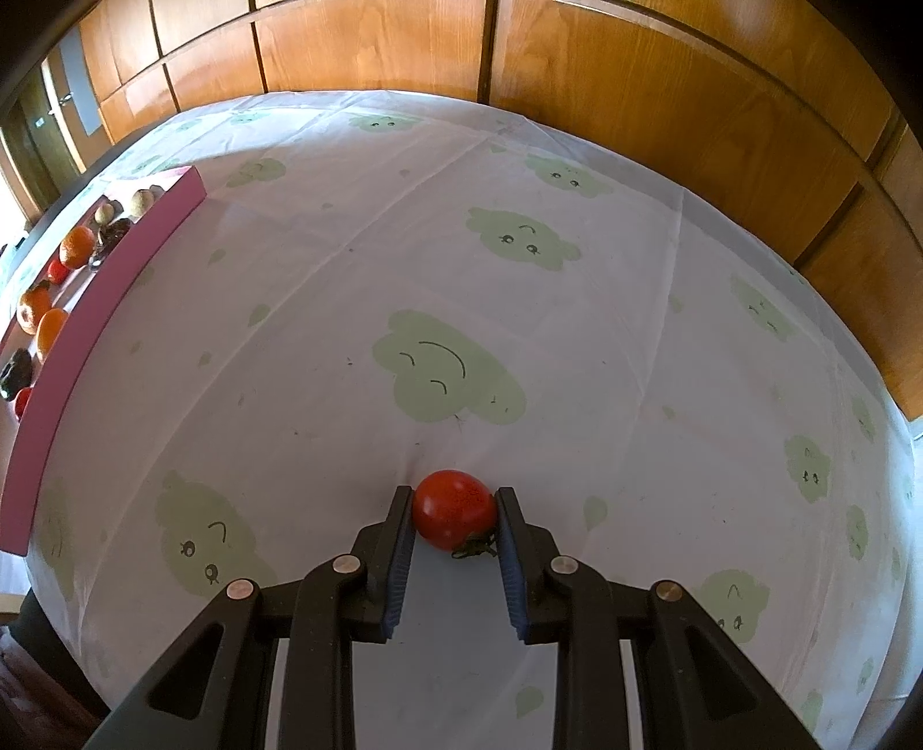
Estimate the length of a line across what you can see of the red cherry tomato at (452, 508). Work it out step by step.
True span ≈ 2.4 cm
Endpoints: (434, 472), (468, 539)
Apparent span = sqrt((468 - 434)^2 + (539 - 472)^2) = 75 px
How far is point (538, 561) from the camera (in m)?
0.080
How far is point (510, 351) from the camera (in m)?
0.151
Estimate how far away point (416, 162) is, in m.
0.207
